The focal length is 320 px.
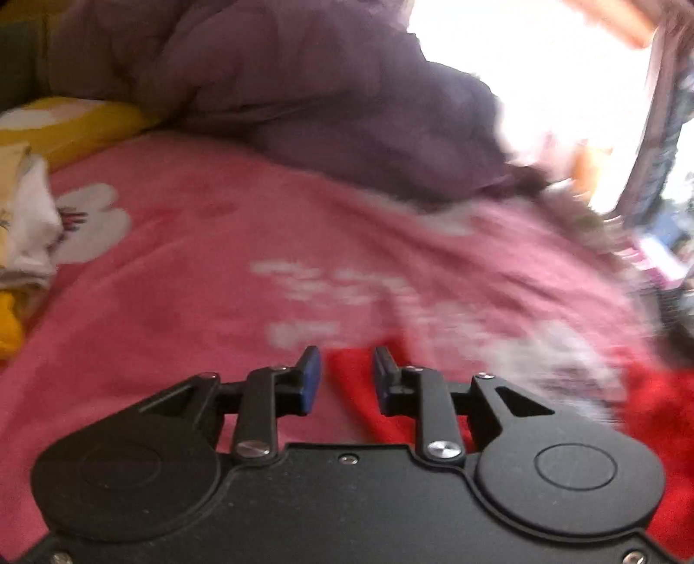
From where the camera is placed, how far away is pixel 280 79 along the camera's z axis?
41.9 cm

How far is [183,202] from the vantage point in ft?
1.037

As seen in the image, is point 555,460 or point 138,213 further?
point 138,213

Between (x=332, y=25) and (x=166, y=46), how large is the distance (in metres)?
0.263

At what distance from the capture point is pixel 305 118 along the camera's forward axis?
1.533 feet

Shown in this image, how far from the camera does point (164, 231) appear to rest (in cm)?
26.6

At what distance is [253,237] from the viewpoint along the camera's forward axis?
309 millimetres

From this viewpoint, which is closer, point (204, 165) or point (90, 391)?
point (90, 391)

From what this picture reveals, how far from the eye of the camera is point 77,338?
146 millimetres

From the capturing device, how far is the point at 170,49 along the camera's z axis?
329mm

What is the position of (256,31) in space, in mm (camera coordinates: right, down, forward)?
(-133, -359, 352)

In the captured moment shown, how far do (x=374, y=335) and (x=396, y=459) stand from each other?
19.1cm

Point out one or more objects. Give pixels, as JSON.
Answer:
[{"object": "red garment", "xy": [351, 382]}, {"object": "yellow pillow", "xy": [65, 121]}]

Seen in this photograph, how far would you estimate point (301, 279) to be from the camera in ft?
0.916

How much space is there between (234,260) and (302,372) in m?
0.190

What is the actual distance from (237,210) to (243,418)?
1.001 ft

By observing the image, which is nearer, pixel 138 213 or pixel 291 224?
pixel 138 213

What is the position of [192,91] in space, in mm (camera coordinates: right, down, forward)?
(-247, -297, 405)
